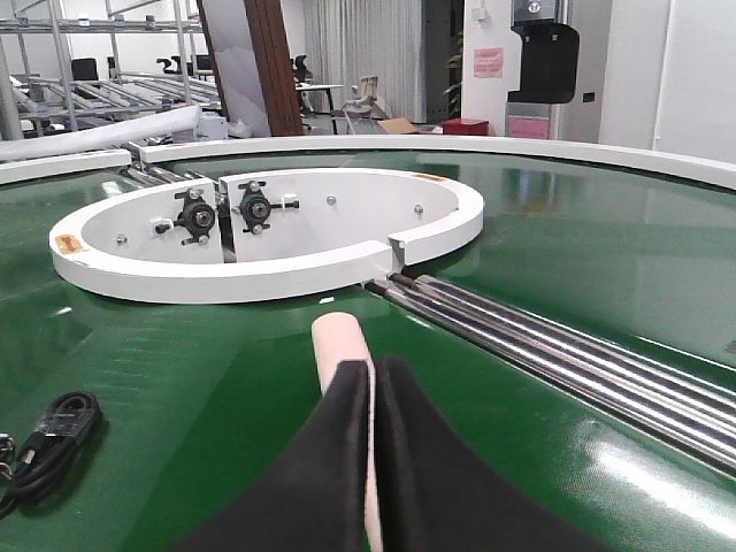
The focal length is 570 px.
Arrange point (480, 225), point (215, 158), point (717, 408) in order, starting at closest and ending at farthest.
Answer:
1. point (717, 408)
2. point (480, 225)
3. point (215, 158)

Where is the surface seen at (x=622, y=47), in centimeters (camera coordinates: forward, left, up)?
(324.5, -142.1, 117.5)

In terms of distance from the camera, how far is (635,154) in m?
1.255

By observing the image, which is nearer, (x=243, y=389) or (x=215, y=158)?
(x=243, y=389)

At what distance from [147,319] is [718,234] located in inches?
30.05

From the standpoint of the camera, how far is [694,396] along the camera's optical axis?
0.441 metres

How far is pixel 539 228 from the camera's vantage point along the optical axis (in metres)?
0.865

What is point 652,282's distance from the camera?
2.156 feet

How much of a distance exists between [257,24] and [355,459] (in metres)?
2.022

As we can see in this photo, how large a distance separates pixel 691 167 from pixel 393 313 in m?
0.848

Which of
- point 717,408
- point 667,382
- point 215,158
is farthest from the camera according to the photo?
point 215,158

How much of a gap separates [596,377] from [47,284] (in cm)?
61.9

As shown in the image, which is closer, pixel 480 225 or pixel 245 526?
pixel 245 526

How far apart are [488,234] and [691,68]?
2.803 m

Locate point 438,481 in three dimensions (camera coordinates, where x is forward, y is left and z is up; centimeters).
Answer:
(7.2, -0.9, -2.9)

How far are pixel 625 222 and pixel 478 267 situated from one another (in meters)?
0.313

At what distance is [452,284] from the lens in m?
0.667

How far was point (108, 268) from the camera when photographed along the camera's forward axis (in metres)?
0.631

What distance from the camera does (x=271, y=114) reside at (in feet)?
6.607

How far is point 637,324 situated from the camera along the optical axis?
56.0cm

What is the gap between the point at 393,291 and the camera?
647 mm

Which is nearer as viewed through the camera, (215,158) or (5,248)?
(5,248)

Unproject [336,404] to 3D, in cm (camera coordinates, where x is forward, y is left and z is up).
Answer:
(9.6, 0.6, -2.5)
